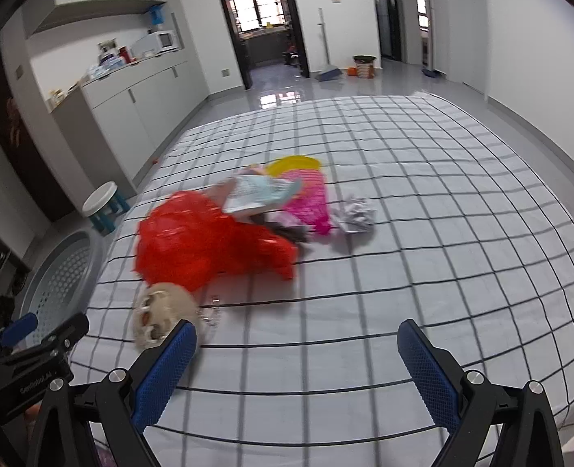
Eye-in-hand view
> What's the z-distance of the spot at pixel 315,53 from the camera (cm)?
241.8 cm
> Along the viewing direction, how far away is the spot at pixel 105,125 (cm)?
109.2 cm
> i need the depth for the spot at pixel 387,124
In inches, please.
16.1 in
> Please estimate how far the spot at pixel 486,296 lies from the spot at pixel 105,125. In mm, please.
1712 mm
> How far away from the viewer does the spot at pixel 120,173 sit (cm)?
128.8 cm
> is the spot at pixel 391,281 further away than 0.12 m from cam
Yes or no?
yes
